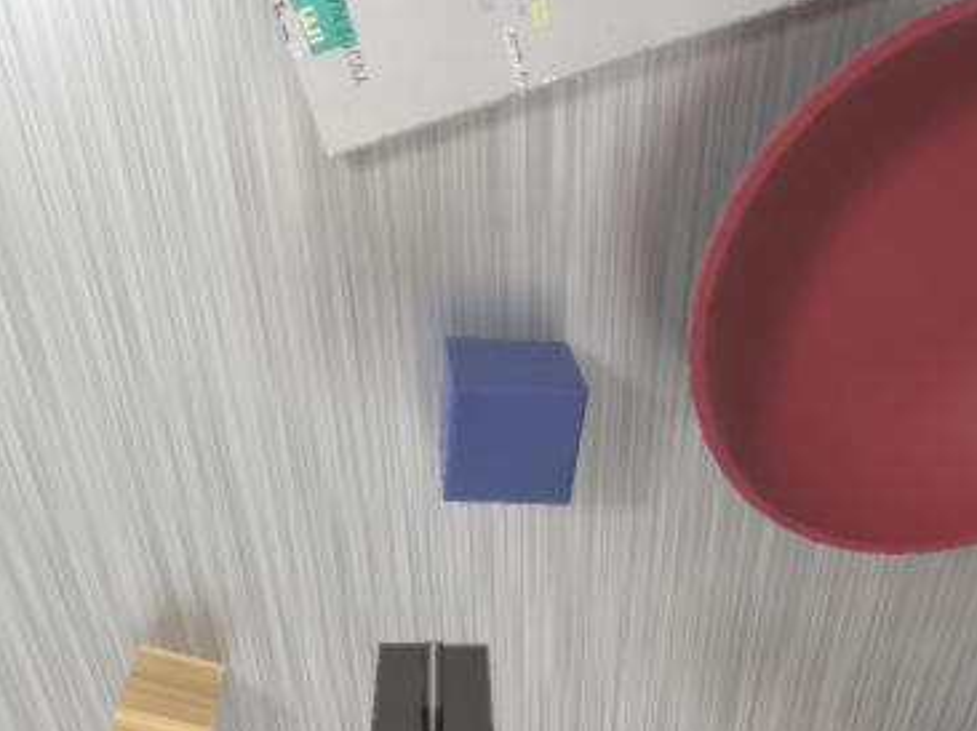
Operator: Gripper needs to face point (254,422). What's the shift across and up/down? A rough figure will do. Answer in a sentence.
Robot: Go 5 cm to the left and 1 cm up.
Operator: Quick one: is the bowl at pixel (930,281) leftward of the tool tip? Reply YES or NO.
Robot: NO
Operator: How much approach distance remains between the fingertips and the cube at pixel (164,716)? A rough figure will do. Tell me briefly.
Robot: 6 cm ahead.
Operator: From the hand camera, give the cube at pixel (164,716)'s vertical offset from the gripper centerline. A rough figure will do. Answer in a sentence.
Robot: Shift 7 cm down to line up.
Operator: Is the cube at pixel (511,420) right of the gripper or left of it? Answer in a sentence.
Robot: The answer is right.
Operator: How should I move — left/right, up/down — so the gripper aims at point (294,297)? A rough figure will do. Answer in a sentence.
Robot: The move is 4 cm to the left and 4 cm up.
